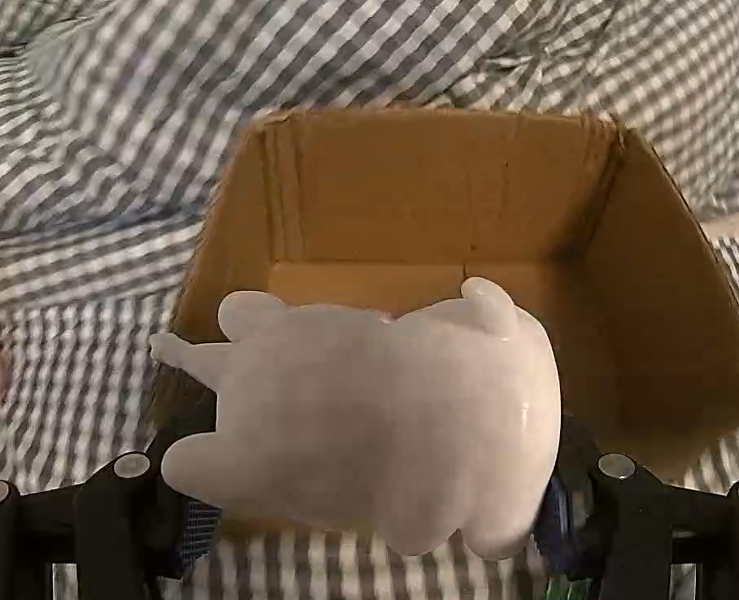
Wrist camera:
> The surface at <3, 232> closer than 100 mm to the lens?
No.
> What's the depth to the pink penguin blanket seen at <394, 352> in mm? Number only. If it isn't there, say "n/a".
n/a
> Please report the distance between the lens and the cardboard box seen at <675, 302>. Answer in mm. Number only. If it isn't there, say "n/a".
250
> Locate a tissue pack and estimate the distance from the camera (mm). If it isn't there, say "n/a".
n/a
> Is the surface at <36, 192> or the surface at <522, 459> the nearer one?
surface at <522, 459>
